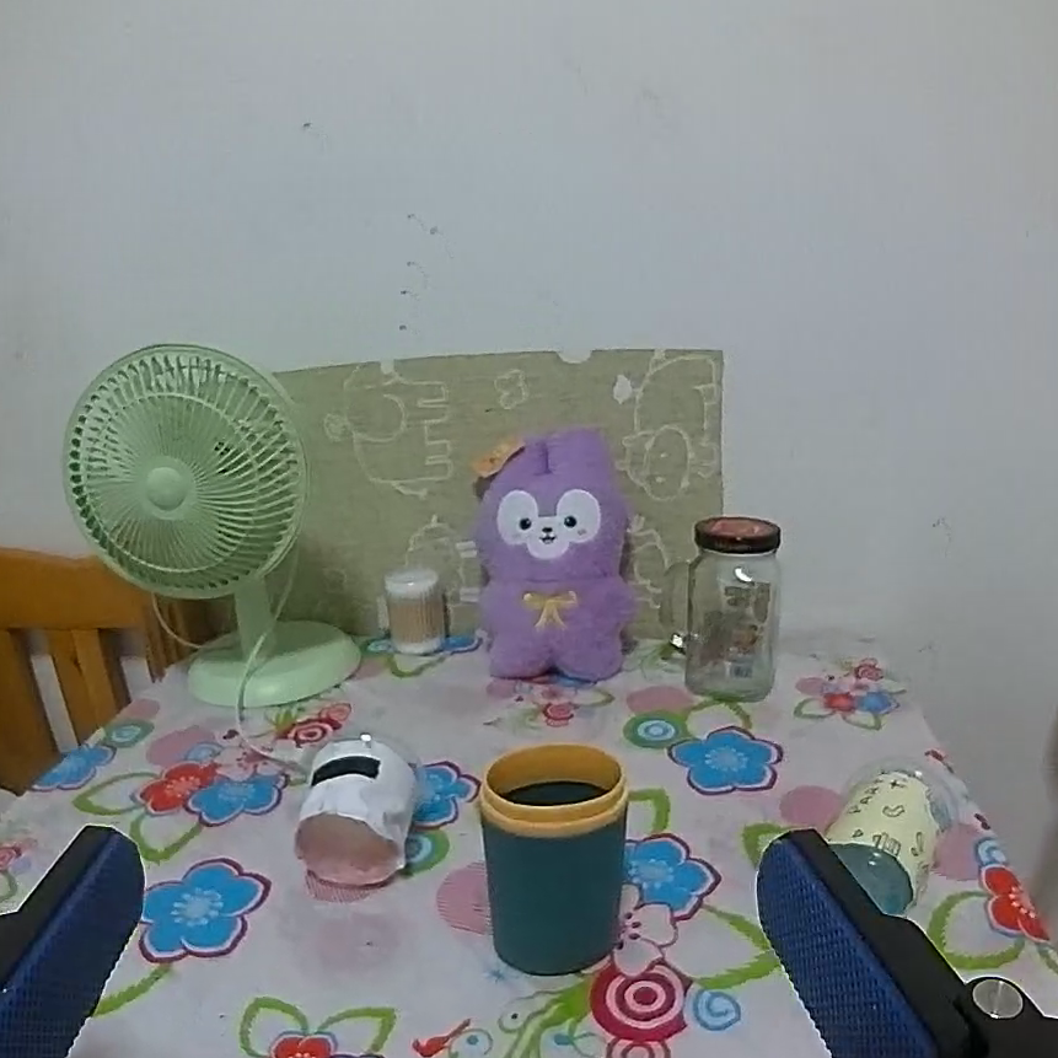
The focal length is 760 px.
Query: In this wrist-camera shot, is the green fan to the right or the left of the purple plush toy?
Result: left
Query: Does the purple plush toy have a width smaller than 12 in?
Result: yes
